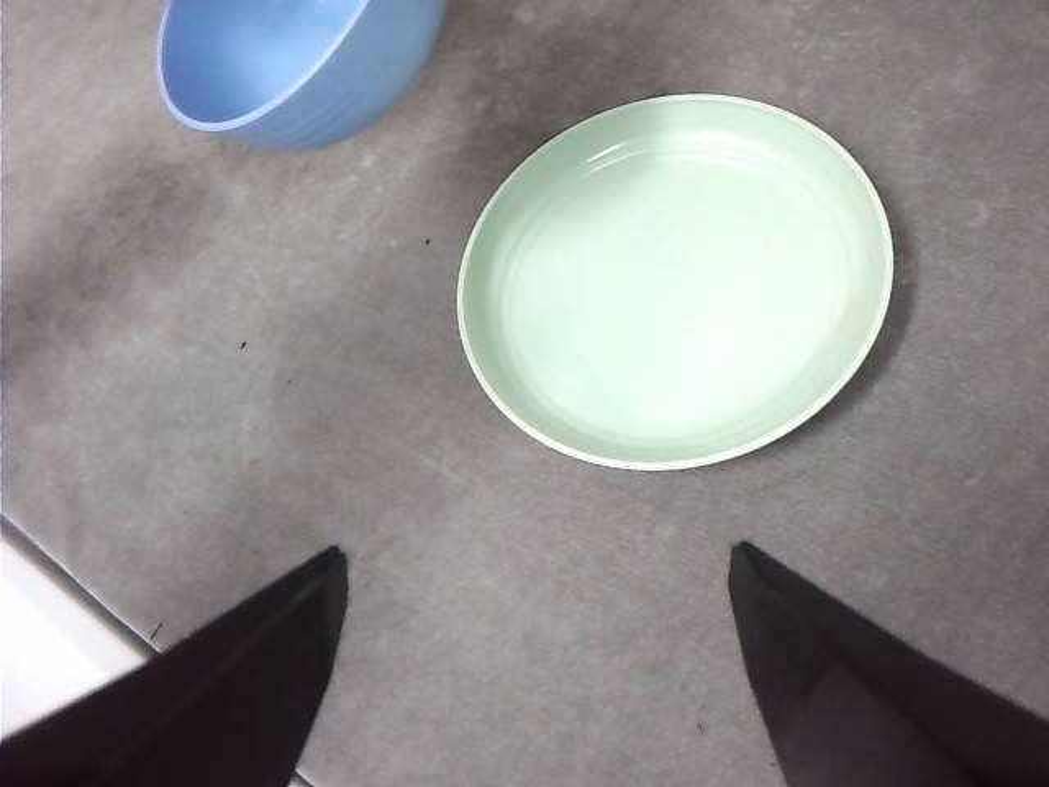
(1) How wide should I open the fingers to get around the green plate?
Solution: 19.7 centimeters
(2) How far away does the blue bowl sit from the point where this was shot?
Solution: 36.0 centimeters
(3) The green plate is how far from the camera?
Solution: 36.8 centimeters
